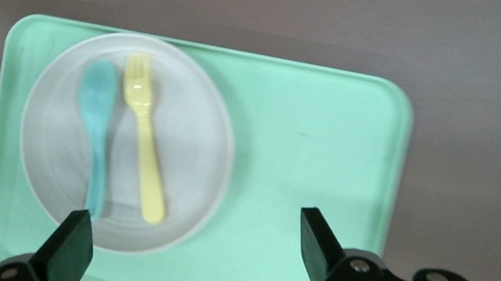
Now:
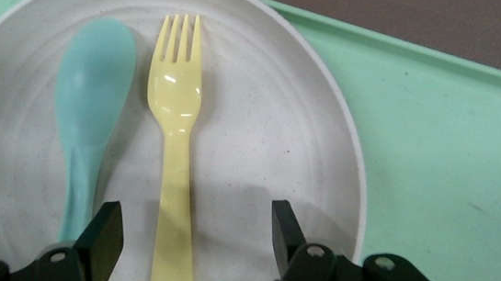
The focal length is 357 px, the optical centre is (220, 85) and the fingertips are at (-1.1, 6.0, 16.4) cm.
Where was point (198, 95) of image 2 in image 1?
[150, 94]
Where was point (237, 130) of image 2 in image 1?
[173, 109]
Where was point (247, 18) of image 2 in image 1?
[169, 52]
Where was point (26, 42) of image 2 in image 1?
[59, 77]
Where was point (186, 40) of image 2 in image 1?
[140, 66]
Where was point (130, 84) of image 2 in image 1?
[114, 92]
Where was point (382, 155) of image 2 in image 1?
[250, 112]
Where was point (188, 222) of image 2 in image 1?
[154, 160]
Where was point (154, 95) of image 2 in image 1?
[128, 96]
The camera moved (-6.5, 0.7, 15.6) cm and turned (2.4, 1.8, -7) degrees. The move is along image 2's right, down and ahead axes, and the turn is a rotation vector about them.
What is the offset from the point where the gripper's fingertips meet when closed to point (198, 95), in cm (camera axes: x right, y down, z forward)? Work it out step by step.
Match in image 1: (150, 94)
Lens distortion: small
Corrected for the turn = (150, 94) rotated by (-2.4, -1.8, 7) degrees = (137, 100)
Shift in x = 137 − 198 = -61 px
Pixels from centre = 137 − 220 = -83 px
Depth = (focal length × move right − pixels from centre × move ahead) ÷ shift = (357 × (-6.5) − (-83) × 15.6) ÷ (-61) = (-2320.5 − (-1294.8)) ÷ (-61) = -1025.7 ÷ (-61) = 16.8 cm
Right of the camera = (x − centre x) × depth ÷ focal length = (198 − 220) × 16.8 ÷ 357 = -1.0 cm
Down from the camera = (y − centre y) × depth ÷ focal length = (95 − 85) × 16.8 ÷ 357 = 0.5 cm
Offset = (right, down, depth) − fingertips = (-1.0, 0.5, 16.8) − (-1.1, 6.0, 16.4) = (0.1, -5.5, 0.4) cm
Between the fingers? no
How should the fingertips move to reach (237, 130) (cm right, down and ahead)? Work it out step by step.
Match in image 1: (173, 109)
Lens distortion: small
Corrected for the turn = (173, 109) rotated by (-2.4, -1.8, 7) degrees = (158, 118)
Shift in x = 158 − 237 = -79 px
Pixels from centre = 158 − 220 = -62 px
Depth = (focal length × move right − pixels from centre × move ahead) ÷ shift = (357 × (-6.5) − (-62) × 15.6) ÷ (-79) = (-2320.5 − (-967.2)) ÷ (-79) = -1353.3 ÷ (-79) = 17.1 cm
Right of the camera = (x − centre x) × depth ÷ focal length = (237 − 220) × 17.1 ÷ 357 = 0.8 cm
Down from the camera = (y − centre y) × depth ÷ focal length = (130 − 85) × 17.1 ÷ 357 = 2.2 cm
Offset = (right, down, depth) − fingertips = (0.8, 2.2, 17.1) − (-1.1, 6.0, 16.4) = (1.9, -3.8, 0.7) cm
Between the fingers? no
